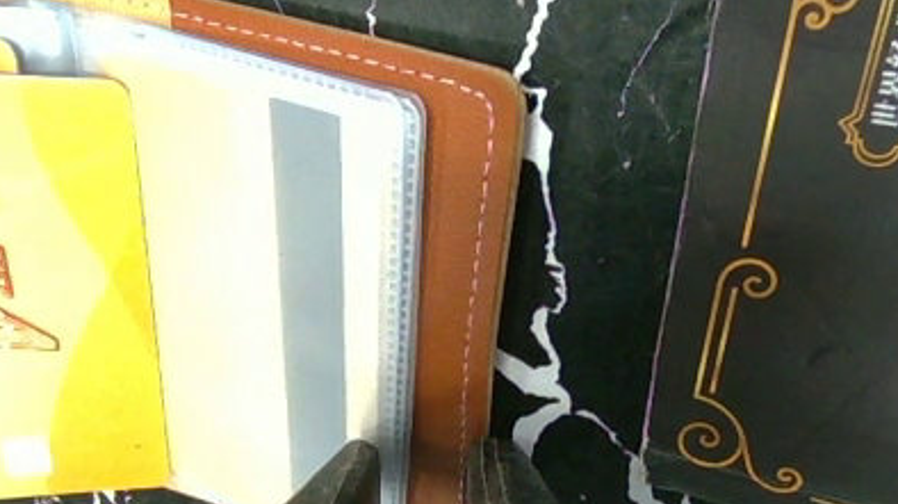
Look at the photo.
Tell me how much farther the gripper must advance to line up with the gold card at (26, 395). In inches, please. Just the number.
0.7
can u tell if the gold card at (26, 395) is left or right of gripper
left
